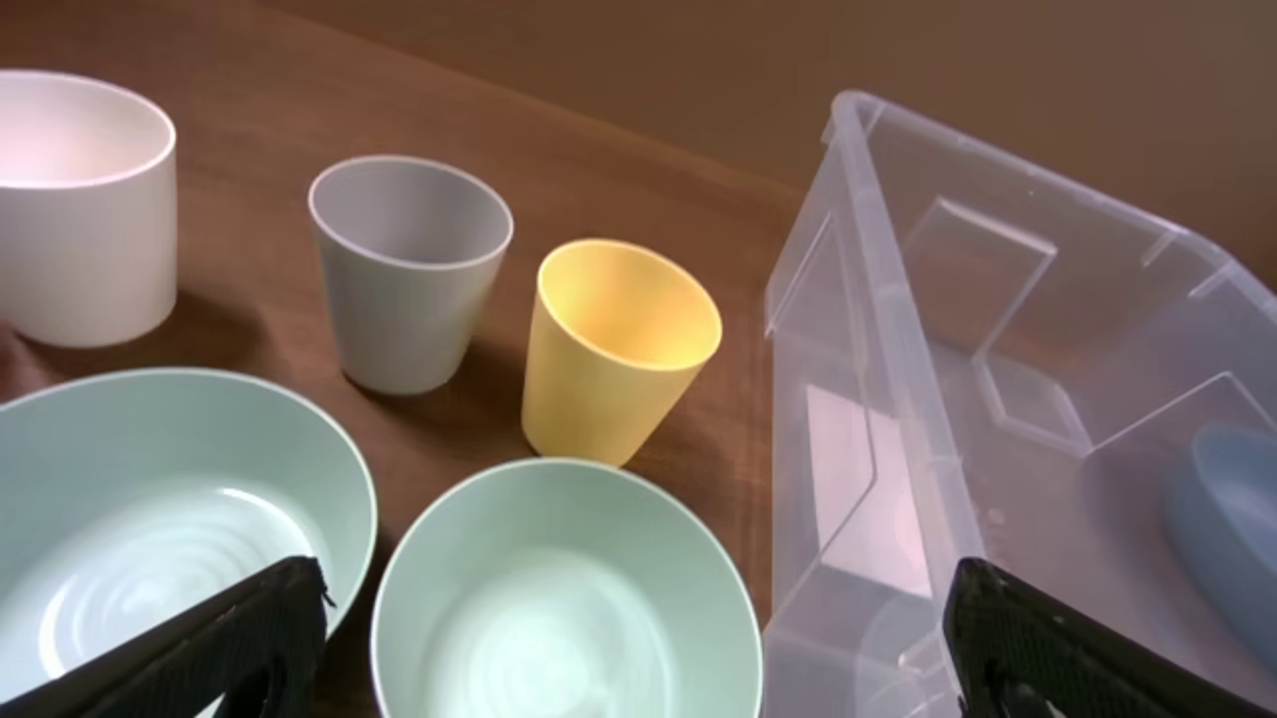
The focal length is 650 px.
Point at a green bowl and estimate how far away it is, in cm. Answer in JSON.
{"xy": [565, 611], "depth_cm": 24.3}
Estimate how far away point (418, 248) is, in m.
0.30
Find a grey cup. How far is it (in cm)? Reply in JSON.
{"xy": [414, 226], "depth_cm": 29.3}
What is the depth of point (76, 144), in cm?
25.2
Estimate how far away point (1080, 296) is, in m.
0.45
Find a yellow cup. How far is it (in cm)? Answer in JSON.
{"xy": [627, 326], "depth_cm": 30.1}
